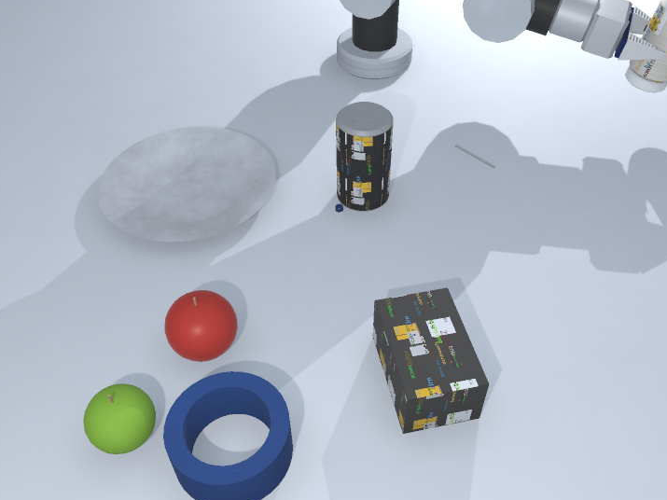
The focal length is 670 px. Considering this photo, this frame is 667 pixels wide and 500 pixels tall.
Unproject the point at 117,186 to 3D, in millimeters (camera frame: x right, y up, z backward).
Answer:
(-276, 82, -855)

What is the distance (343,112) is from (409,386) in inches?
13.34

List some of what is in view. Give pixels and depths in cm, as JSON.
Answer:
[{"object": "box", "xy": [428, 360], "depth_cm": 60.6}, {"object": "can", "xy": [364, 155], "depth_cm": 76.5}]

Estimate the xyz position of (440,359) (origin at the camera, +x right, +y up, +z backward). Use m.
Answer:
(0.098, -0.100, -0.606)

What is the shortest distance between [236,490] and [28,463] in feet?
0.68

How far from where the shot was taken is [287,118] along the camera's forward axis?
0.97 meters

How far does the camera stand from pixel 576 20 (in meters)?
0.86

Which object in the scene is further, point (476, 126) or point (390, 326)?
point (476, 126)

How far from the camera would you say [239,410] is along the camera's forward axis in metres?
0.64

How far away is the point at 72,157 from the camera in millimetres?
918

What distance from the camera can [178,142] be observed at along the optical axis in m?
0.92

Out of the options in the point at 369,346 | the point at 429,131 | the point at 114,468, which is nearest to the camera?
the point at 114,468

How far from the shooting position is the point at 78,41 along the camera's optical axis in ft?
3.72

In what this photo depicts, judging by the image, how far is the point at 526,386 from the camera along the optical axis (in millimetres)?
656

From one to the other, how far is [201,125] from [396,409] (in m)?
0.53

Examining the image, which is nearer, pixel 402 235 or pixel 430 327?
pixel 430 327

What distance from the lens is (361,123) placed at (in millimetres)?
755

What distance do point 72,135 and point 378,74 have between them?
46.0 cm
